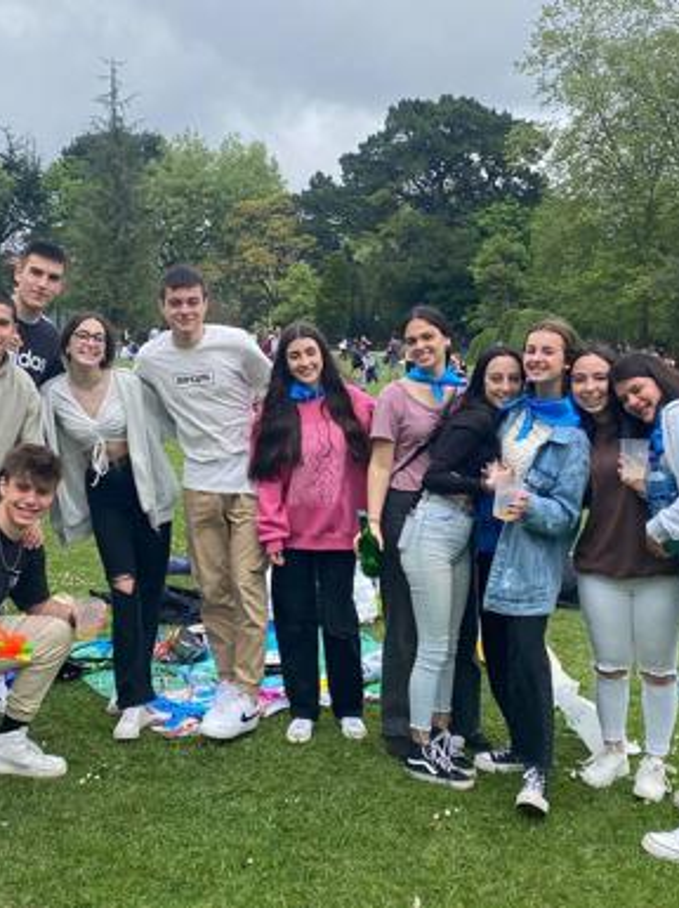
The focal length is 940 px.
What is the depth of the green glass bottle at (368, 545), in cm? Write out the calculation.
Edges: (366, 515), (366, 576)
Physical span ≈ 30.4 cm
Span in pixels = 576 − 515 = 61 px
Depth = focal length × physical span ÷ span in pixels = 940 × 30.4 ÷ 61 = 468.5 cm
